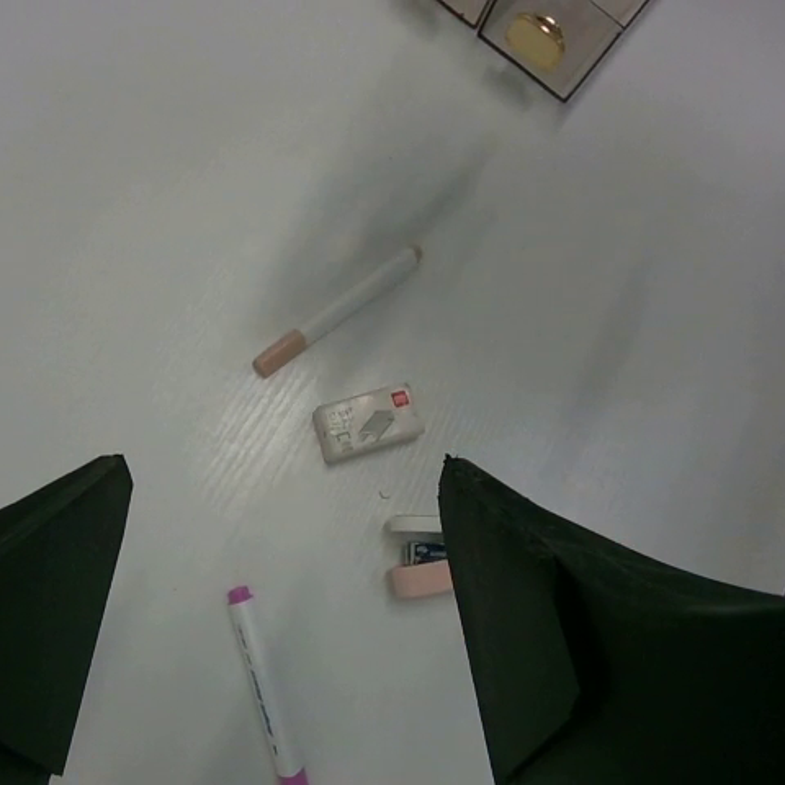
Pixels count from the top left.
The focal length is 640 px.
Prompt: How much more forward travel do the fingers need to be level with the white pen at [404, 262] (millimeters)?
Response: That'd be 225 millimeters.

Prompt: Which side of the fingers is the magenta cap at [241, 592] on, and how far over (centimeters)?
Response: 2.7 centimeters left, more or less.

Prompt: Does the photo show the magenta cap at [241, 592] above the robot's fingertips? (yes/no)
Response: No.

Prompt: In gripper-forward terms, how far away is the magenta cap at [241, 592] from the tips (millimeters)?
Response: Approximately 52 millimeters.

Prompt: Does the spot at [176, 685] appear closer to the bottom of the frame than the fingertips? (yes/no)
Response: Yes.

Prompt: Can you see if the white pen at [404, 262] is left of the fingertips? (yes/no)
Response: no

